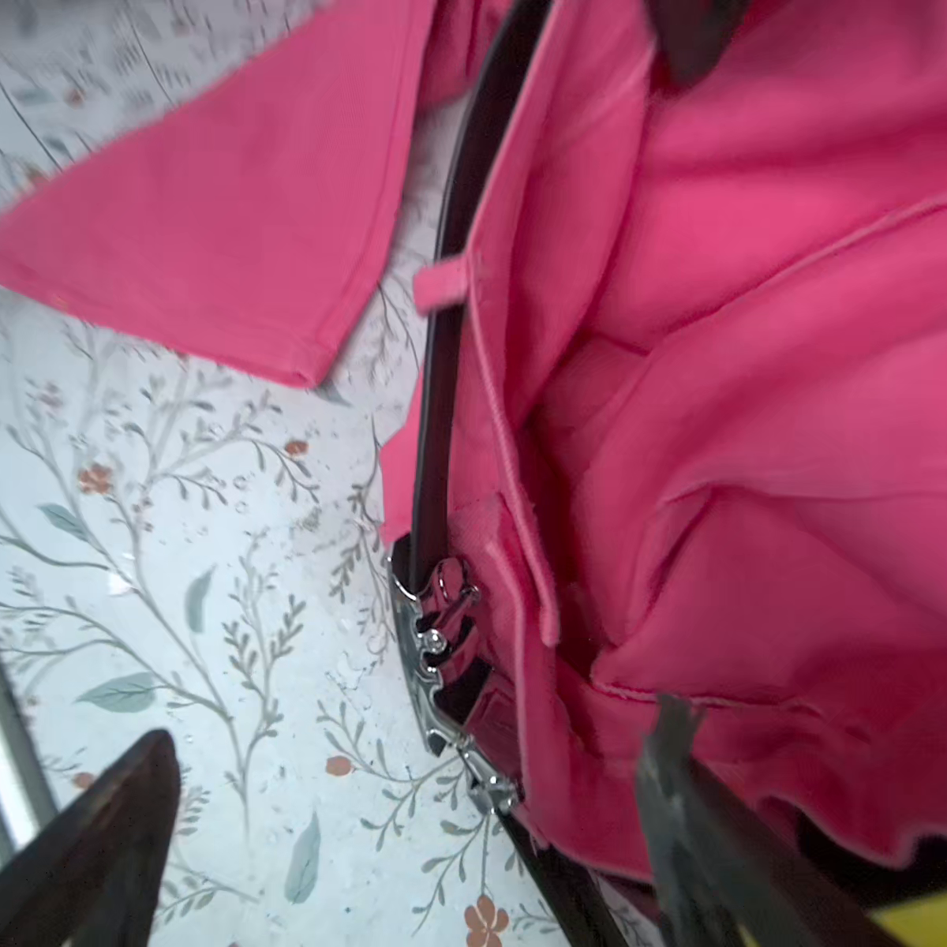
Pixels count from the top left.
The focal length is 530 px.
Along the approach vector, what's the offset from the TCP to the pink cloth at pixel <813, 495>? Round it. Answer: 6 cm along the approach axis.
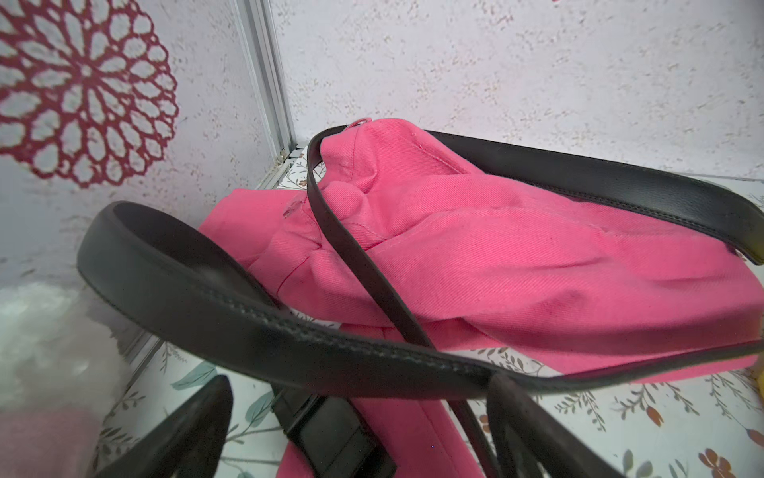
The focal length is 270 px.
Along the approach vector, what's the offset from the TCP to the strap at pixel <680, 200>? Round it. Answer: 12 cm along the approach axis.
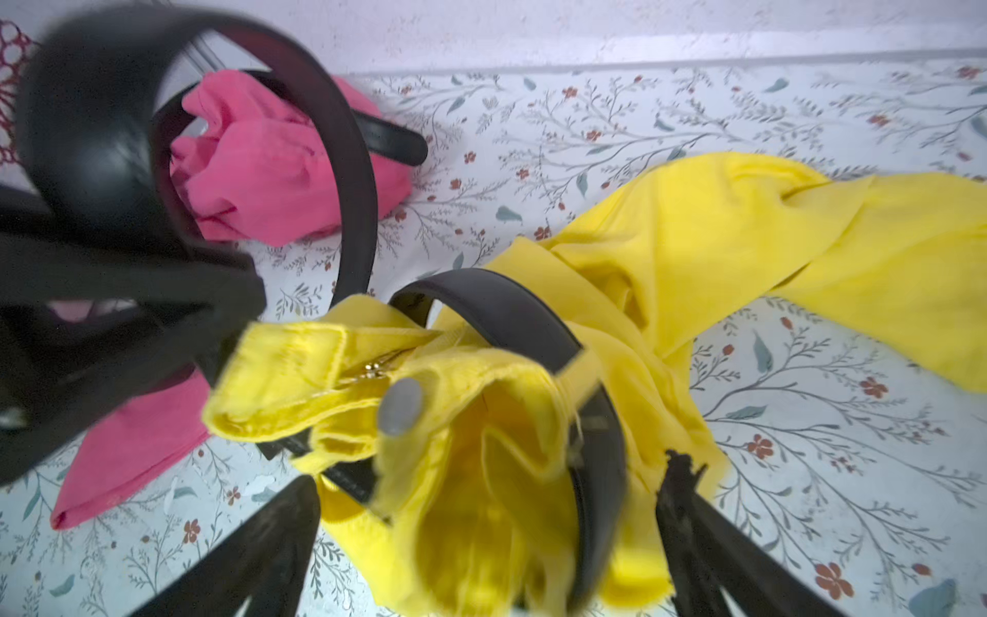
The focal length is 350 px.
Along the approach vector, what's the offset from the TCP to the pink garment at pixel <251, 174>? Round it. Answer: 33 cm along the approach axis.
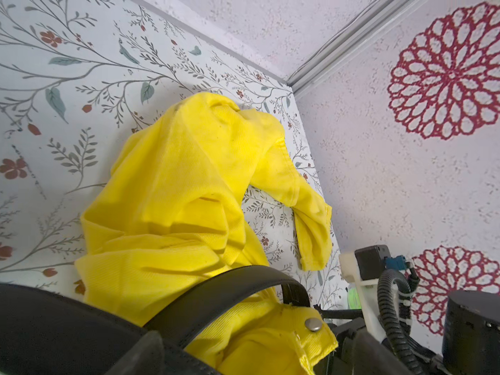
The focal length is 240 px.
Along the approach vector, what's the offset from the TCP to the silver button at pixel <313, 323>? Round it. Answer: 9 cm along the approach axis.
